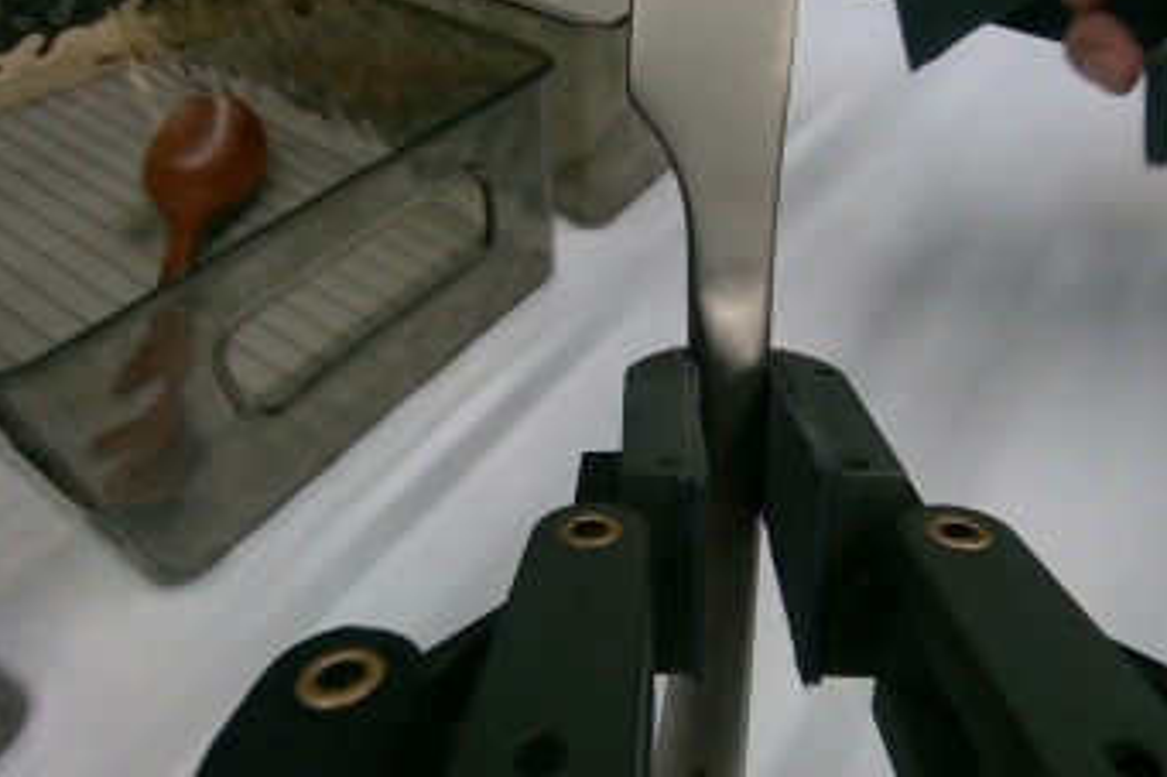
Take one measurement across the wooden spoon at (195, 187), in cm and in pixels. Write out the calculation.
Real span ≈ 3.5 cm
Edges: (149, 149), (223, 211)
Span in the image = √((223 - 149)² + (211 - 149)²) = 97 px
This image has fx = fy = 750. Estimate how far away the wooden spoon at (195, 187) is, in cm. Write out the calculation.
Depth = focal length × real span / span in the image = 750 × 3.5 / 97 = 27.1 cm
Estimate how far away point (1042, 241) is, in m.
0.298
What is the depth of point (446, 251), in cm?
26.1
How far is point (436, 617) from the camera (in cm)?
17.9
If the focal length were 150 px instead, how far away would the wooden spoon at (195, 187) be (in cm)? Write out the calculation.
Depth = focal length × real span / span in the image = 150 × 3.5 / 97 = 5.4 cm
